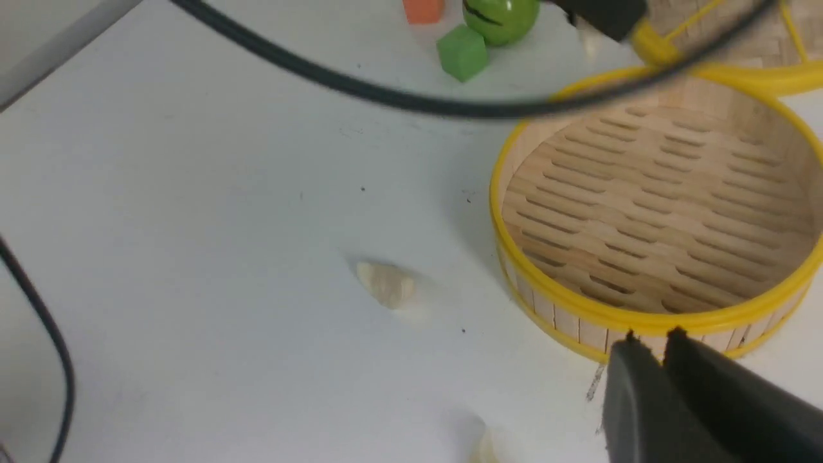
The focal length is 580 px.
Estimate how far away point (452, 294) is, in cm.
45.7
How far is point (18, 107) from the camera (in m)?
0.775
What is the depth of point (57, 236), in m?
0.603
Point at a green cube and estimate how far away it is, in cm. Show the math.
Location: (461, 45)
Edge pixels: (448, 33), (477, 73)
Size in the image = √((477 − 448)² + (73 − 33)²) = 49 px
Actual size ≈ 4.8 cm
Depth = focal length × actual size / size in the image = 580 × 4.8 / 49 = 56.8 cm
